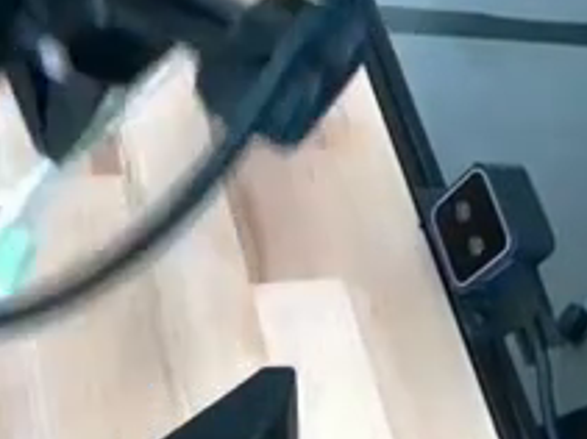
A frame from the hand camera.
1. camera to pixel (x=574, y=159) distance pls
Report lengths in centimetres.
182.8
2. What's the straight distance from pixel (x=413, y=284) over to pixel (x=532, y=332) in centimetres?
6.0
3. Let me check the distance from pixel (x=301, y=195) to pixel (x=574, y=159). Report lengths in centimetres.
152.7
